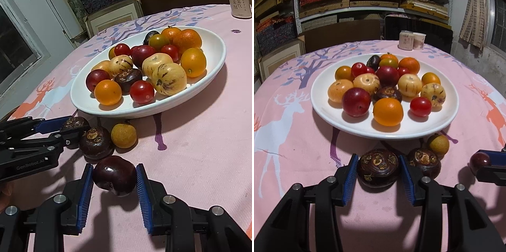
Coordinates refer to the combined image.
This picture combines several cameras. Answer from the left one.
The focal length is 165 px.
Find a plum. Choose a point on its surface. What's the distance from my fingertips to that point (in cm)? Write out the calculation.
Where the fingertips would meet: at (116, 172), depth ≈ 12.9 cm
Plum: at (114, 175), depth ≈ 11.0 cm
Ahead = object depth - fingertip depth = 11.0 - 12.9 = -1.9 cm
Right of the fingertips ≈ -0.1 cm
Down from the fingertips ≈ -0.3 cm
Distance = √(ahead² + right² + down²) = √((-1.9)² + (-0.1)² + (-0.3)²) = 1.9 cm
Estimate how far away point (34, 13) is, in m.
1.11
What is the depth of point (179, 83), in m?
0.16
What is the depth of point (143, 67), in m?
0.22
